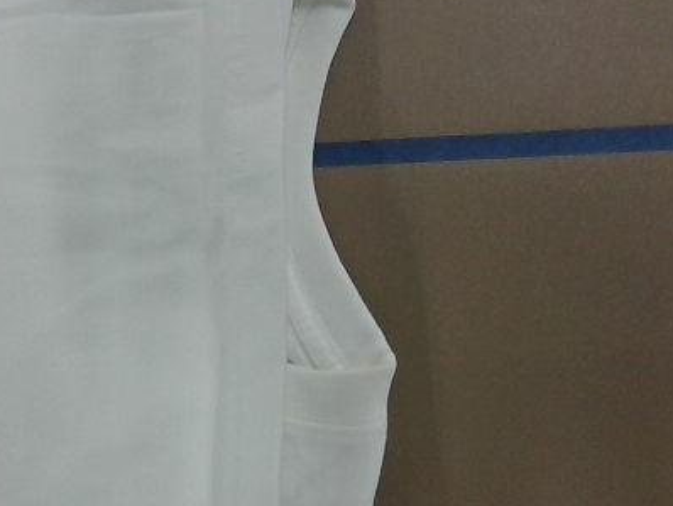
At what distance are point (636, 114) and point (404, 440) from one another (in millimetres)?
149

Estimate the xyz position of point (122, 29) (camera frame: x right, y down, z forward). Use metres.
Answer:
(-0.089, -0.093, 0.322)

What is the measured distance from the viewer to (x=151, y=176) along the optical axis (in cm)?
31.0

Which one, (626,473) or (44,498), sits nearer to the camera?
(626,473)

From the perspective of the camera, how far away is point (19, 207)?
0.318 meters

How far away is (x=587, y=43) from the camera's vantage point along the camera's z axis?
0.297m

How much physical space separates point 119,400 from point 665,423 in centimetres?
20.0

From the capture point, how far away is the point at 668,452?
0.276 m

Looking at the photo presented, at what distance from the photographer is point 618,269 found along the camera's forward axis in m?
0.286

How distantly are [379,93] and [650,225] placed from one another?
0.370 ft

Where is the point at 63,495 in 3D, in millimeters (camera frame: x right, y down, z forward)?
(-104, 92, 301)

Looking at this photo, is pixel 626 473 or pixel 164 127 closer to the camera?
pixel 626 473

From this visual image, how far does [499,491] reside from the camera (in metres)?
0.282

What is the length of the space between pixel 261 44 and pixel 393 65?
54 mm

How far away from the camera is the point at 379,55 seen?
308 millimetres

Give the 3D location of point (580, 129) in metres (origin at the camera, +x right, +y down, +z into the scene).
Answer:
(0.092, -0.047, 0.294)

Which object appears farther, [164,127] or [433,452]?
[164,127]

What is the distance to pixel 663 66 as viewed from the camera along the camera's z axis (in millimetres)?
292

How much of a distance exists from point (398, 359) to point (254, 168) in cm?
9.1

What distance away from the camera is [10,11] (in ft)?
1.088
